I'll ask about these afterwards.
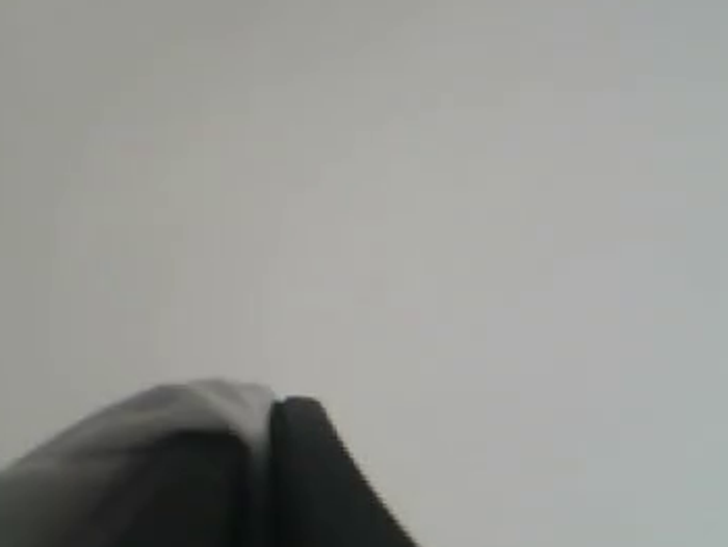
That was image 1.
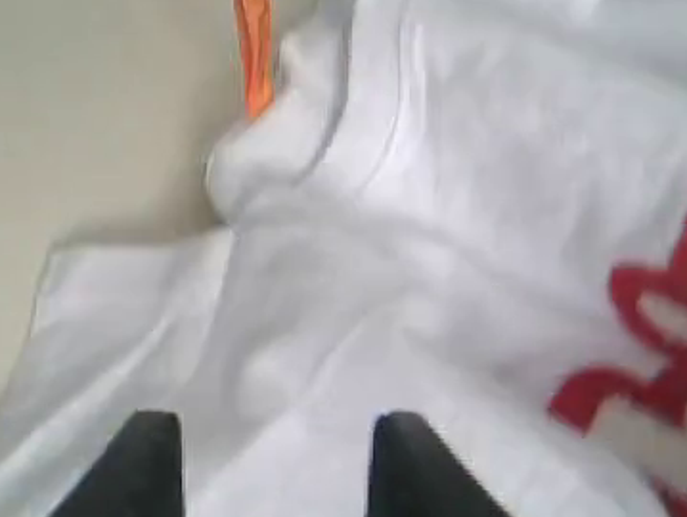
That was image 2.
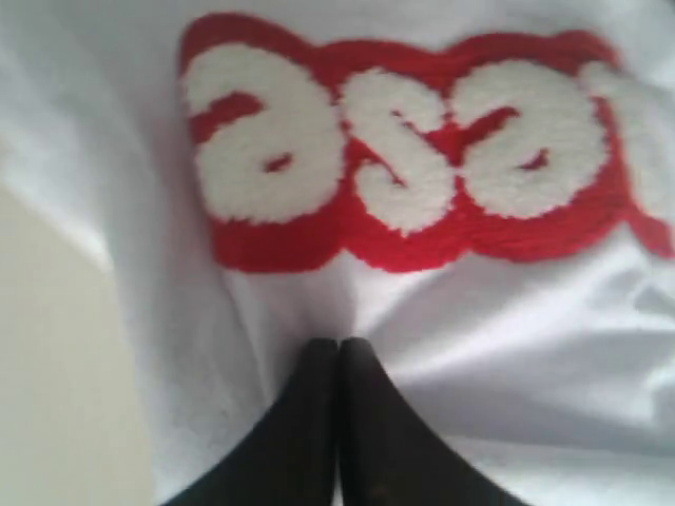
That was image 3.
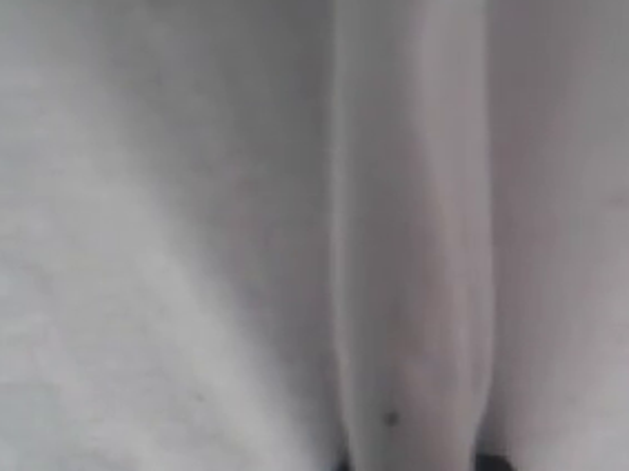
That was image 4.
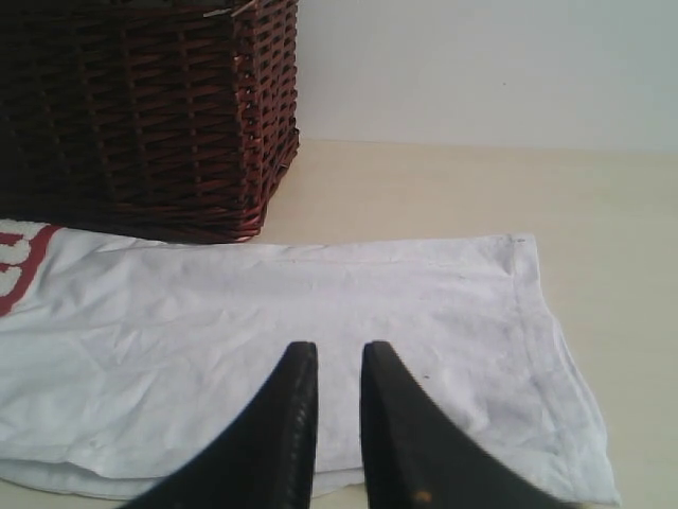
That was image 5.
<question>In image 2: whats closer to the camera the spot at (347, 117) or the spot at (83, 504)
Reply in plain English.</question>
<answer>Closer: the spot at (83, 504)</answer>
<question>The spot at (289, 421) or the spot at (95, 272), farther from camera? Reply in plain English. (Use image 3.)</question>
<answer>I think the spot at (95, 272).</answer>
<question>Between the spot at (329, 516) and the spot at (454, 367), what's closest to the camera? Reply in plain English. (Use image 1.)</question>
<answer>The spot at (329, 516) is closer to the camera.</answer>
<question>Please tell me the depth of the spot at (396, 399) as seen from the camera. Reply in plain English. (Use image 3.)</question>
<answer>The camera is 8.9 centimeters from the spot at (396, 399).</answer>
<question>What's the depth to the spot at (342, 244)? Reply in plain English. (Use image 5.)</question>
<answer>It's about 45.6 centimeters away.</answer>
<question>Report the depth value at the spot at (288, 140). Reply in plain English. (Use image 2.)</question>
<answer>The depth is 31.4 centimeters.</answer>
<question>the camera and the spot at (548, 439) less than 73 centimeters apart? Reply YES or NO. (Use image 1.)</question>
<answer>YES</answer>
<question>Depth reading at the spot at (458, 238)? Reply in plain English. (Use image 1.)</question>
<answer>Close to 46.6 centimeters.</answer>
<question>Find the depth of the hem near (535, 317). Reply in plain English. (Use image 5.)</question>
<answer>Estimated at 38.9 centimeters.</answer>
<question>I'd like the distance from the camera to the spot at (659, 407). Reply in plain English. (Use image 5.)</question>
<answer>32.4 centimeters or so.</answer>
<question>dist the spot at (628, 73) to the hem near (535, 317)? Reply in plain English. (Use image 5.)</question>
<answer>Roughly 34.9 centimeters in a straight line.</answer>
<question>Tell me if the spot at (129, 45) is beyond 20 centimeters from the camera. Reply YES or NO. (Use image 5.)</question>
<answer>YES</answer>
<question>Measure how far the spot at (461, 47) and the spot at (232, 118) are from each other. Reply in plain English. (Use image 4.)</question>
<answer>2.6 centimeters or so.</answer>
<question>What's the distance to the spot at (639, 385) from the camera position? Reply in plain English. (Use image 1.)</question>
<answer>46.2 centimeters from the camera.</answer>
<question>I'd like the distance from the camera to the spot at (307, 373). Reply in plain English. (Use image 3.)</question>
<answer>Estimated at 9.7 centimeters.</answer>
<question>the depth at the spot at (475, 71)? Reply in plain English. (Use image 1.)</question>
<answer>Roughly 47.6 centimeters from the viewpoint.</answer>
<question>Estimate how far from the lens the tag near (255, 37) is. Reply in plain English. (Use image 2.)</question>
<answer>31.4 centimeters.</answer>
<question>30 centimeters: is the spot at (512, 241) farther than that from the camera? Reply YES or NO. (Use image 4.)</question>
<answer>NO</answer>
